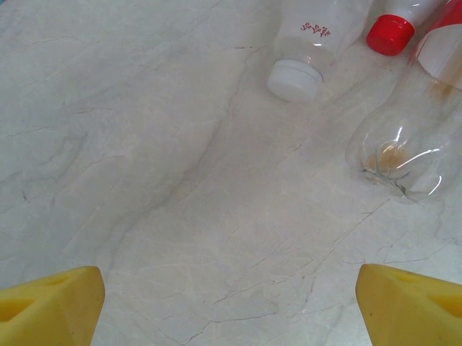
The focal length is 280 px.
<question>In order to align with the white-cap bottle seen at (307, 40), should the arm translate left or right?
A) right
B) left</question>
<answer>A</answer>
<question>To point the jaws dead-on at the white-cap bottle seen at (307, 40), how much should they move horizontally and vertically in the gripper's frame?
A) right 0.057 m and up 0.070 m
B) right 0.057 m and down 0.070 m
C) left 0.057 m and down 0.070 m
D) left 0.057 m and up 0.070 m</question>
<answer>A</answer>
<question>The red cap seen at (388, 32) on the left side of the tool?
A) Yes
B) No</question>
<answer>B</answer>
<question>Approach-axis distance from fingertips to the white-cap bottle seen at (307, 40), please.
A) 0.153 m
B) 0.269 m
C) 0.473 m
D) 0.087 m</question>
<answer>A</answer>
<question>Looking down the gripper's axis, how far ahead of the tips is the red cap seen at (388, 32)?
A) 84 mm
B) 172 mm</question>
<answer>B</answer>
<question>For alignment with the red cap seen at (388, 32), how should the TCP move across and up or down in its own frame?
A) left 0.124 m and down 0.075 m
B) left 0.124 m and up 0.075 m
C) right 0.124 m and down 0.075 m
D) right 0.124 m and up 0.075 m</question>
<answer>D</answer>
